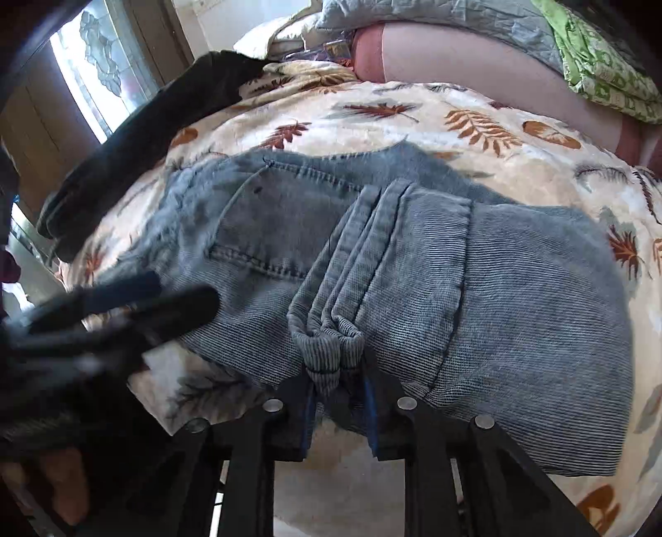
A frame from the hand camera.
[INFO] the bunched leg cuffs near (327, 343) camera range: 0.10 m
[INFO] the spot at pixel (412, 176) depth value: 0.19 m
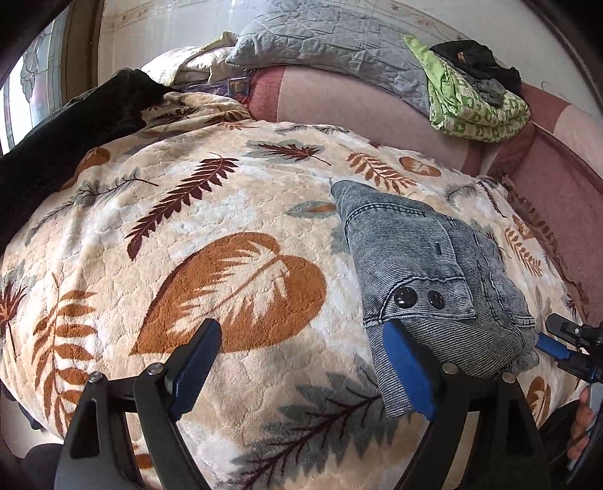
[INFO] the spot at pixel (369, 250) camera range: 0.16 m
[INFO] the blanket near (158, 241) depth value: 0.19 m
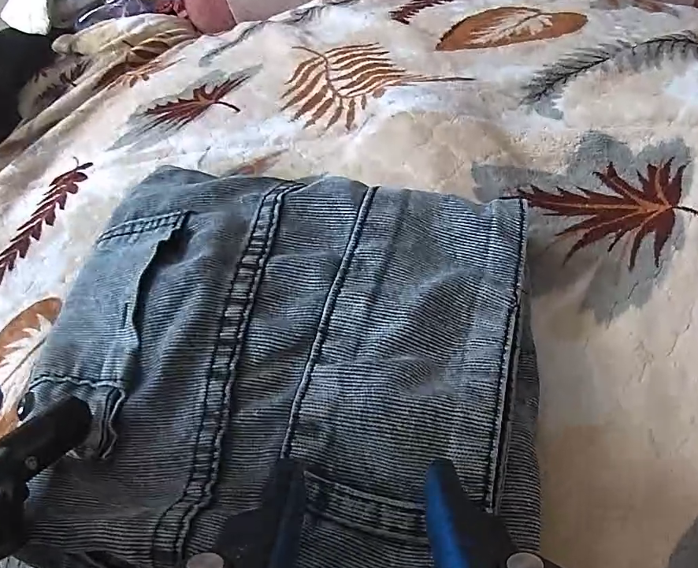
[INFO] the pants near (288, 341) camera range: 0.17 m
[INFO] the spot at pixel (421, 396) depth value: 0.15 m
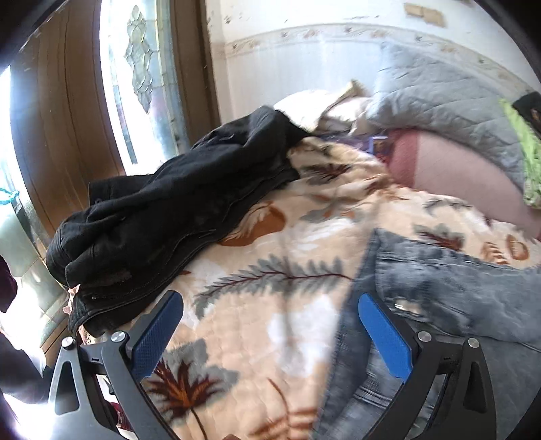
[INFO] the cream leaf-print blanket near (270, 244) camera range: 0.31 m
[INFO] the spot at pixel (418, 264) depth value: 0.24 m
